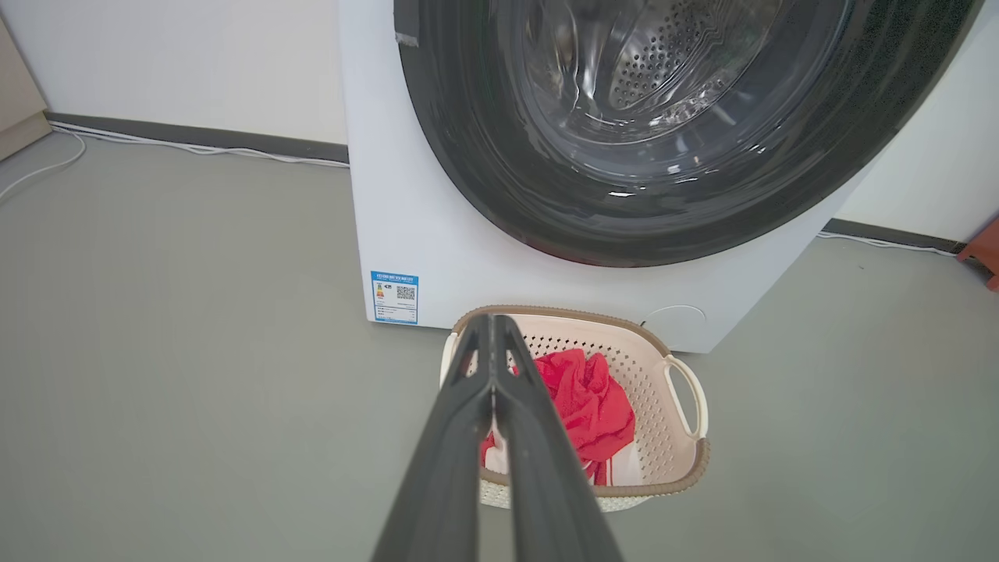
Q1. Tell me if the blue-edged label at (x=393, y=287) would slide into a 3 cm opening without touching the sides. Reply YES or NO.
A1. NO.

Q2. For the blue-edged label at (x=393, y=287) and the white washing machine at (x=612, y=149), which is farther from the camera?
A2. blue-edged label

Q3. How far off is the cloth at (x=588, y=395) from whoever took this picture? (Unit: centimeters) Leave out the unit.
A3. 49

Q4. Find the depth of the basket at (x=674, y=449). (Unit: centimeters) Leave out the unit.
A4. 46

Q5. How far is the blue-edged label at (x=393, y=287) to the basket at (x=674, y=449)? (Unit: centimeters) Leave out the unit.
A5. 44

